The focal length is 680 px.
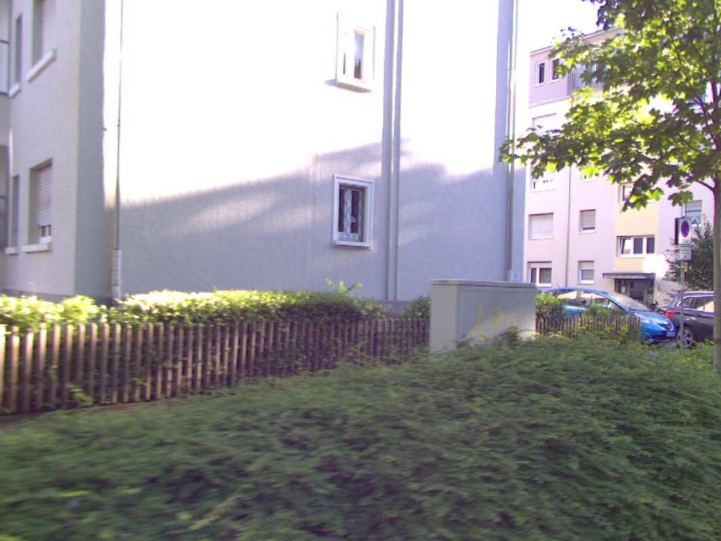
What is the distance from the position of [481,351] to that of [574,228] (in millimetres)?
34787

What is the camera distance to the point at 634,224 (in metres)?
35.2

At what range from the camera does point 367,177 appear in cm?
1368

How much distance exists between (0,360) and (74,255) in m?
3.74

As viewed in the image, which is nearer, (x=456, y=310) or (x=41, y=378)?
(x=456, y=310)

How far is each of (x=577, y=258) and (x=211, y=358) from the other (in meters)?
33.2

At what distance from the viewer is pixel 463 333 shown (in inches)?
223

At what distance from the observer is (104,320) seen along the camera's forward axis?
721 cm

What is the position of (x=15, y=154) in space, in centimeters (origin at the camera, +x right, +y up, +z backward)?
(-689, 223, -1343)

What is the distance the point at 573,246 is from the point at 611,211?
2798 mm

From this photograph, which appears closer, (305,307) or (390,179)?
(305,307)

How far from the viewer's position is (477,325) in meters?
5.77

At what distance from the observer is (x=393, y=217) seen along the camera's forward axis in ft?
46.2

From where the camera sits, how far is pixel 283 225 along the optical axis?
12.3 meters

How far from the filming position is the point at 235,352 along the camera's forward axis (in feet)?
25.6

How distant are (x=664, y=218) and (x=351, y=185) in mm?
25412

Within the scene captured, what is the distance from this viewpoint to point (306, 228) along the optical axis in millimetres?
12684

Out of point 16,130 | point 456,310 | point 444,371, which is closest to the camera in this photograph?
point 444,371

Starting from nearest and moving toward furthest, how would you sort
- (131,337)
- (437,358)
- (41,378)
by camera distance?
1. (437,358)
2. (41,378)
3. (131,337)

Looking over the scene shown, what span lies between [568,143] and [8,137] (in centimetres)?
1138

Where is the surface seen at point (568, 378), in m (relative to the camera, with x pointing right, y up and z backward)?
(1.44, -0.72, -4.68)

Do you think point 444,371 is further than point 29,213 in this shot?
No

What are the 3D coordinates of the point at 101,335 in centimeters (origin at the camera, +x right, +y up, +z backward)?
(-265, -64, -684)
